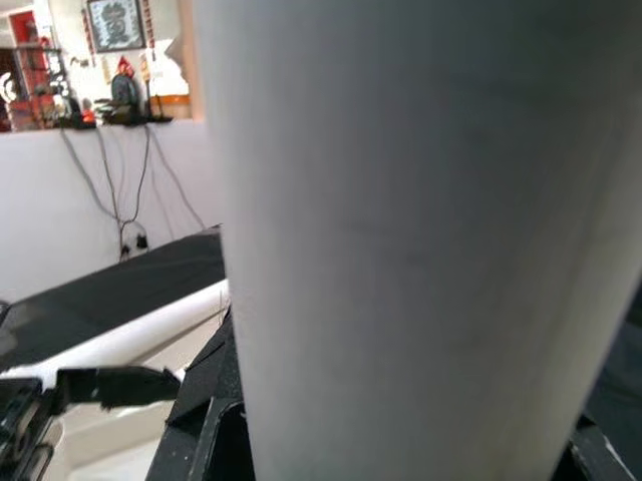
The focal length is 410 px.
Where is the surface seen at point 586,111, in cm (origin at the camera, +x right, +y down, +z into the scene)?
(2.7, -1.3, 4.1)

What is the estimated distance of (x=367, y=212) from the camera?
46 millimetres

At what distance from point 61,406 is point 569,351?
309 millimetres

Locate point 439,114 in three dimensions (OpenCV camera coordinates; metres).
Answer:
(0.012, -0.012, 0.041)

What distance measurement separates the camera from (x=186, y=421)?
0.07 m

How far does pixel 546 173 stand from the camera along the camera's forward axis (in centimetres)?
4.3

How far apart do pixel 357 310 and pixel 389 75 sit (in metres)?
0.03

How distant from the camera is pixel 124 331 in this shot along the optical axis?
0.41 metres

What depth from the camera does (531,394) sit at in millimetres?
55

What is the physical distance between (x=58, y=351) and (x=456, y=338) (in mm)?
552

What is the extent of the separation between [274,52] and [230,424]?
0.06 m

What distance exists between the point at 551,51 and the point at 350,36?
19 mm

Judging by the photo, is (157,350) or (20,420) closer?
(20,420)

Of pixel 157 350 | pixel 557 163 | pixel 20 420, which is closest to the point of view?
pixel 557 163

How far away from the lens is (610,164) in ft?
0.14

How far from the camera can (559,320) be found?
0.166ft

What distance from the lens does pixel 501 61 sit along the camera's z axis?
40 millimetres

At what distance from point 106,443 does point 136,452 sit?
0.080ft

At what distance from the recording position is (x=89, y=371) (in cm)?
28.0

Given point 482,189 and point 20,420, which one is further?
point 20,420

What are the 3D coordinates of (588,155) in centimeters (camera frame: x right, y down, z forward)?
(2.8, -0.9, 4.3)

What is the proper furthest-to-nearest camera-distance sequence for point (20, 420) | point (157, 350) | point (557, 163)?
point (157, 350) → point (20, 420) → point (557, 163)

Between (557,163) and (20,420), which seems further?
(20,420)
